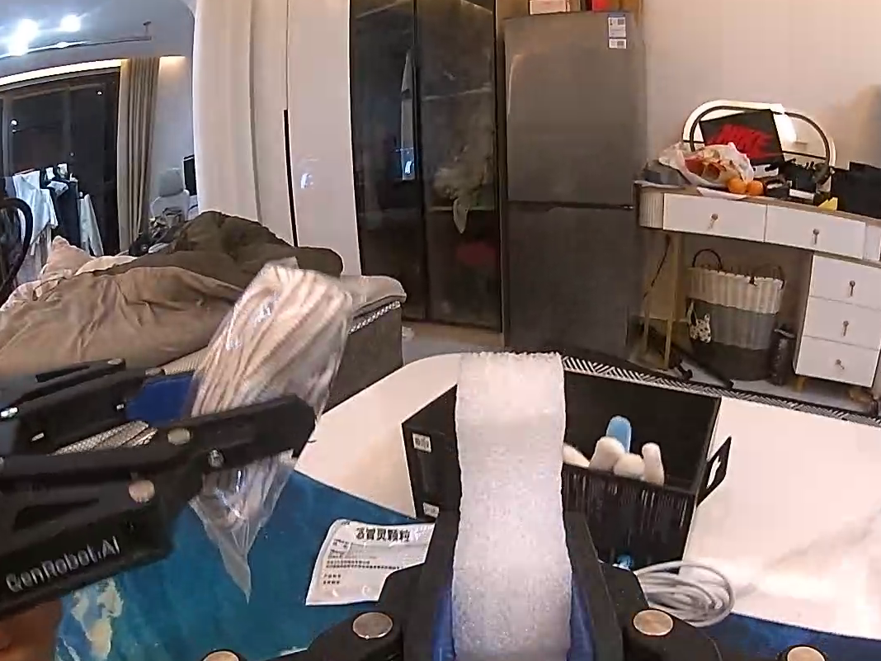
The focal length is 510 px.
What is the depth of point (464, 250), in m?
2.07
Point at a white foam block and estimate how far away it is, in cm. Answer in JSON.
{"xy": [510, 561], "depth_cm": 10.1}
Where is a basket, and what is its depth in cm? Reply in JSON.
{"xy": [730, 308], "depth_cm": 177.6}
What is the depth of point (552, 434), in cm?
11.5
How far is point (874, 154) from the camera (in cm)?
150.5
